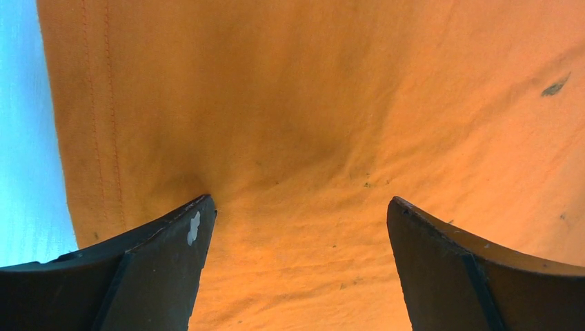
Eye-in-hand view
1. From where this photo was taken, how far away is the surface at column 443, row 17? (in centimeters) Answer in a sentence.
The surface at column 443, row 17 appears at a camera distance of 15.2 cm.
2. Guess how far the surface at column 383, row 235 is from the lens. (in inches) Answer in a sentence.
In camera coordinates, the surface at column 383, row 235 has a depth of 8.1 in.
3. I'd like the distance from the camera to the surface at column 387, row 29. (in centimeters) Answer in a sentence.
From the lens, the surface at column 387, row 29 is about 14.5 cm away.
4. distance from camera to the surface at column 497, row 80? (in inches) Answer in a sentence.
The estimated depth of the surface at column 497, row 80 from the camera is 7.2 in.
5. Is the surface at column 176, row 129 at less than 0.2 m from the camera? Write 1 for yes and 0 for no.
1
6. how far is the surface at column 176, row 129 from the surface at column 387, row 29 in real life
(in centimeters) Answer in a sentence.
The surface at column 387, row 29 and the surface at column 176, row 129 sit about 11.0 cm from each other.
